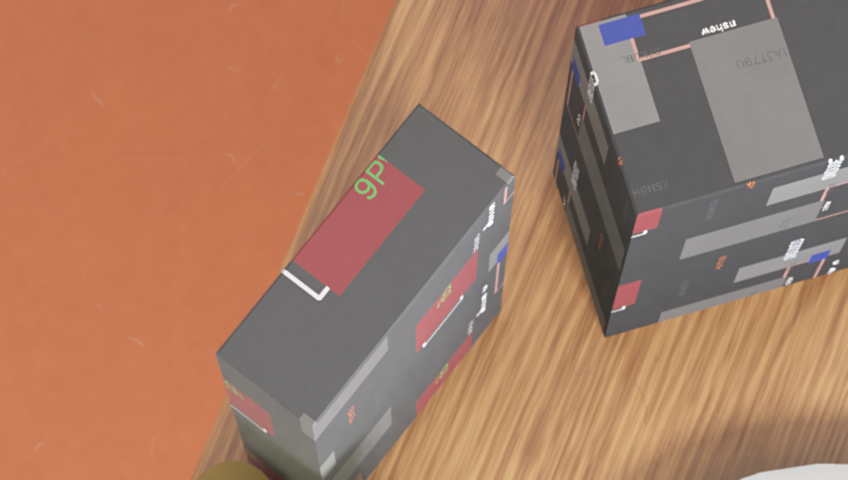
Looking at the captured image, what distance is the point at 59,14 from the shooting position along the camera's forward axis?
2.112 meters

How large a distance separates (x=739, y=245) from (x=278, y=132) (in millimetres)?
1061

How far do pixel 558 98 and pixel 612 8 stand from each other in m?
0.039

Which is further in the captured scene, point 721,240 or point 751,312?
point 751,312

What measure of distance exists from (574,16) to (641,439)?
0.157 metres

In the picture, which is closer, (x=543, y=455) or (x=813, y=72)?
(x=813, y=72)

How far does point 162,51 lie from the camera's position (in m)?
2.107

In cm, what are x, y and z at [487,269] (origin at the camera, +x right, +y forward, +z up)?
(2.0, 104.2, -1.0)

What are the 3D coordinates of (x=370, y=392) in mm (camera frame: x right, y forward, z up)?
(-16, 996, -47)

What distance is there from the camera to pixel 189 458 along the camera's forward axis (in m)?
2.044

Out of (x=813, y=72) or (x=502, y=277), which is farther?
(x=502, y=277)

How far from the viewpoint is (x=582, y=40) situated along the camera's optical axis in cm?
98.2

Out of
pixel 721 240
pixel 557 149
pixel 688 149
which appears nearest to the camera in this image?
pixel 688 149

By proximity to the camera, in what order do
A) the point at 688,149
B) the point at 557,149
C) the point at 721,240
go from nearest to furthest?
the point at 688,149 → the point at 721,240 → the point at 557,149

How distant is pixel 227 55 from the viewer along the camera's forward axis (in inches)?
82.91

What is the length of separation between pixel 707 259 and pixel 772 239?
22mm

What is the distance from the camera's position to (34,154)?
6.858ft

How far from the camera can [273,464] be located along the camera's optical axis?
3.565 feet

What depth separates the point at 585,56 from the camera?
0.982 metres

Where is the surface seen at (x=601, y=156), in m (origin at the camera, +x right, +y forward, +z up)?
(0.055, 1.010, 0.026)

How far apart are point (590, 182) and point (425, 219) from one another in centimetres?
11.4

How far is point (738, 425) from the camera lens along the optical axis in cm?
113.4

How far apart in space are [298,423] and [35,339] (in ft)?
3.701
